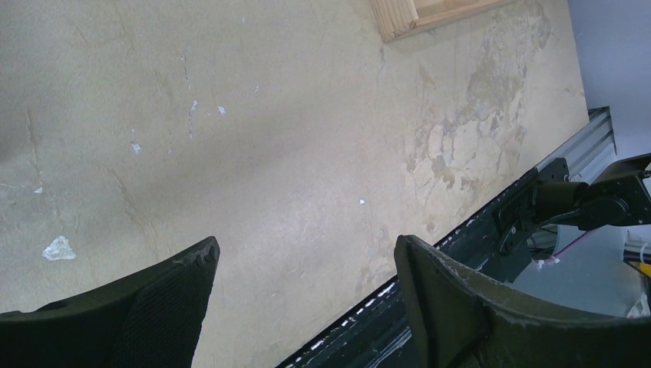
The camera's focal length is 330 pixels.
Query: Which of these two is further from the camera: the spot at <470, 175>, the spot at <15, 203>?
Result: Looking at the spot at <470, 175> and the spot at <15, 203>, the one further back is the spot at <470, 175>.
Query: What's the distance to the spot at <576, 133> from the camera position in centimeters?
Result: The z-distance from the camera to the spot at <576, 133> is 58.0 cm.
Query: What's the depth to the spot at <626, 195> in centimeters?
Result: The depth of the spot at <626, 195> is 37.6 cm.
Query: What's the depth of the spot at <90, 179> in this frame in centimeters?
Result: In camera coordinates, the spot at <90, 179> has a depth of 22.9 cm.
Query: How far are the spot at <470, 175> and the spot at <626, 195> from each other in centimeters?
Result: The actual distance between the spot at <470, 175> and the spot at <626, 195> is close to 16.8 cm.
